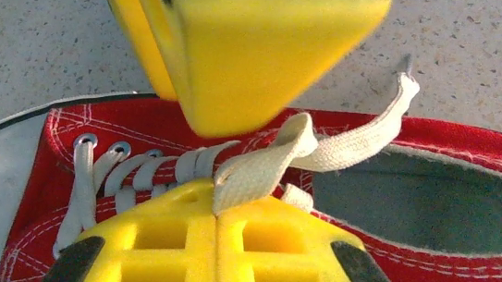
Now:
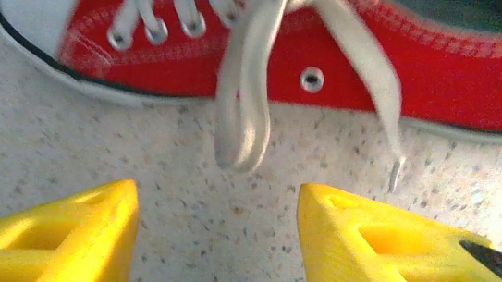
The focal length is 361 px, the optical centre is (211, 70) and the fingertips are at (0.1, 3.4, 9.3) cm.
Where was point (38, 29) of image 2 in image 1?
out of view
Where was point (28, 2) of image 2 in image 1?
out of view
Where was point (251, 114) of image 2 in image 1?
out of view
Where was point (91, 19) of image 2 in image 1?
[35, 233]
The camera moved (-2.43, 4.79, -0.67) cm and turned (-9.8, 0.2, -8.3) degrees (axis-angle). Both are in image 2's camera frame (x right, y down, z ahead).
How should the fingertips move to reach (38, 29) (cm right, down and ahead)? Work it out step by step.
Same point in image 1: out of view, so can't triangulate
Depth ≈ 15.1 cm
Right of the camera = (x - centre x) · depth / focal length = (38 - 211) · 15.1 / 361 = -7.2 cm
Down from the camera = (y - centre y) · depth / focal length = (29 - 70) · 15.1 / 361 = -1.7 cm
From the fingertips = (right, down, depth) - fingertips = (-7.2, -1.7, 15.1) - (0.1, 3.4, 9.3) = (-7.3, -5.1, 5.8) cm
Would the fingertips close on that exact spot? no
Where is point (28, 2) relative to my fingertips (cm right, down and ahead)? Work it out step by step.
Same point in image 1: out of view, so can't triangulate
Depth ≈ 15.4 cm
Right of the camera = (x - centre x) · depth / focal length = (28 - 211) · 15.4 / 361 = -7.8 cm
Down from the camera = (y - centre y) · depth / focal length = (2 - 70) · 15.4 / 361 = -2.9 cm
From the fingertips = (right, down, depth) - fingertips = (-7.8, -2.9, 15.4) - (0.1, 3.4, 9.3) = (-7.9, -6.3, 6.1) cm
Would the fingertips close on that exact spot? no
